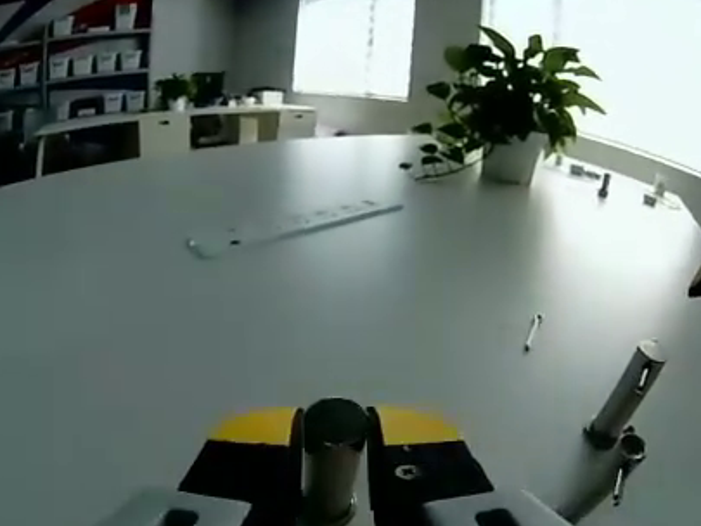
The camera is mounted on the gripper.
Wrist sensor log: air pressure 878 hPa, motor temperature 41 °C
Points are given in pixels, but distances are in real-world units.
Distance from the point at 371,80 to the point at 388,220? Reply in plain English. In the real scene, the point at 388,220 and the point at 371,80 are separated by 3205 millimetres, point to point.
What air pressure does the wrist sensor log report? The log reports an air pressure of 878 hPa.
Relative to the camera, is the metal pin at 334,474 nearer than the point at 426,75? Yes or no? Yes.
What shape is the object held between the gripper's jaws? An upright cylinder
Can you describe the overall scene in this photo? A gripper with yellow and black jaws holds a dark cylindrical object over a large pale table. A white power strip, a potted plant and a few small metal objects are on the table. Behind it are bright windows, another desk and shelves lined with white bins.
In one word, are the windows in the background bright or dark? Bright
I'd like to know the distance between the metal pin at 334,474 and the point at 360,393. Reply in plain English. The 3D distance between the metal pin at 334,474 and the point at 360,393 comes to 93 millimetres.
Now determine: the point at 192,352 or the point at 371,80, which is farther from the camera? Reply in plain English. Of the two, the point at 192,352 and the point at 371,80, the farther is the point at 371,80.
